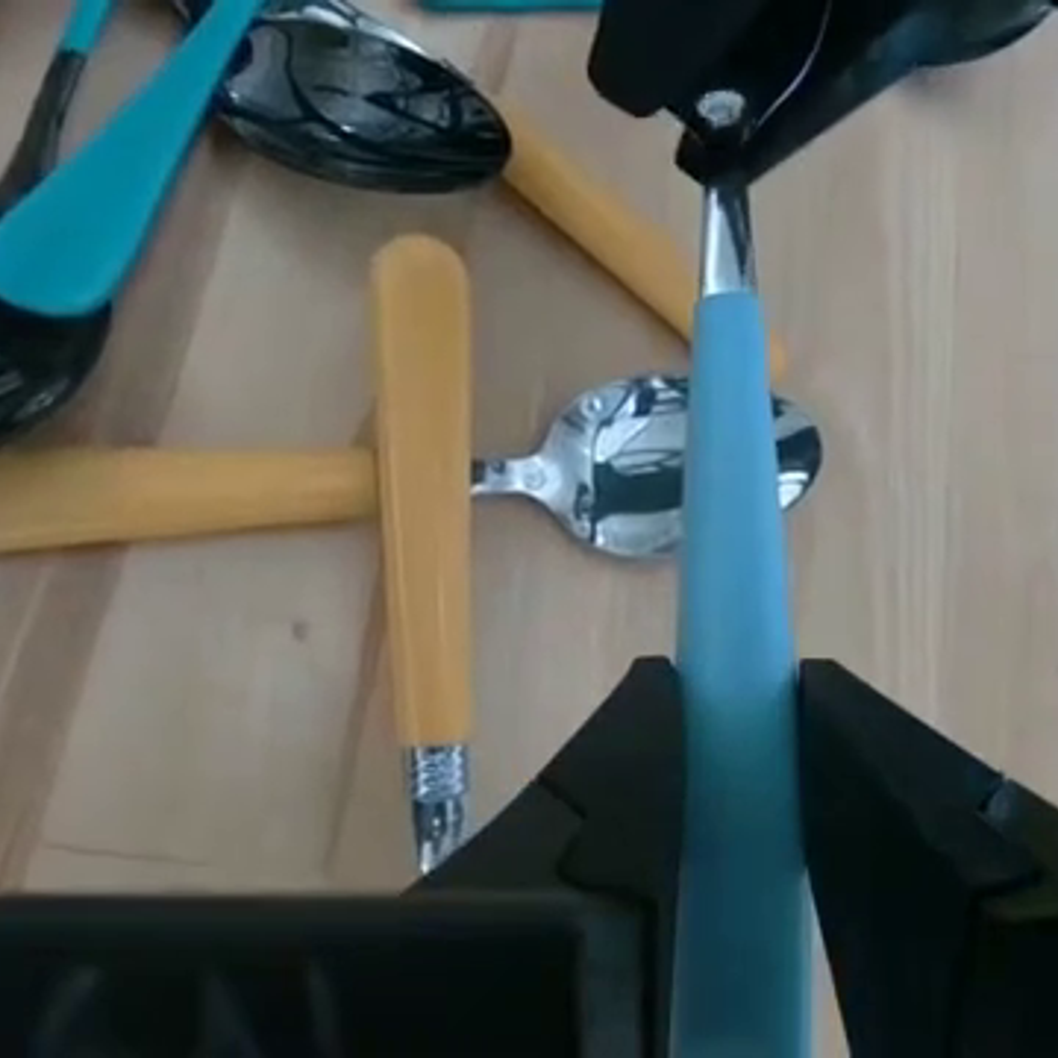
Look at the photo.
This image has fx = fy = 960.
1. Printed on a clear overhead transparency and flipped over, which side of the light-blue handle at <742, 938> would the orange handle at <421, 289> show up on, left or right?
right
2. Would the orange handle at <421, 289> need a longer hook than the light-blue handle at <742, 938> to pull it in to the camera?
yes
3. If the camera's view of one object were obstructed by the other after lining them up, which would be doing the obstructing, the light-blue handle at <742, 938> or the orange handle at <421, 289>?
the light-blue handle
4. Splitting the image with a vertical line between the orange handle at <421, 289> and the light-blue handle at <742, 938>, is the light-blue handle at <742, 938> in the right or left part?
right
